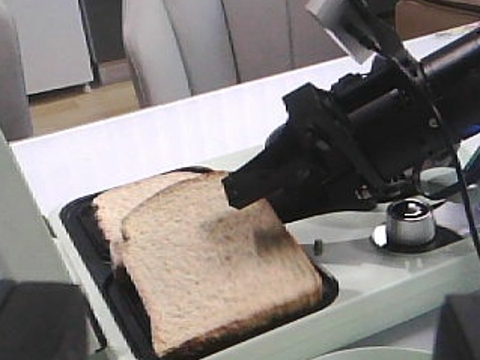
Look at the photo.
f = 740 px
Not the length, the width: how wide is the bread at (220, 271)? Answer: 10.4 centimetres
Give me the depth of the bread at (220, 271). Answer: 46.5 centimetres
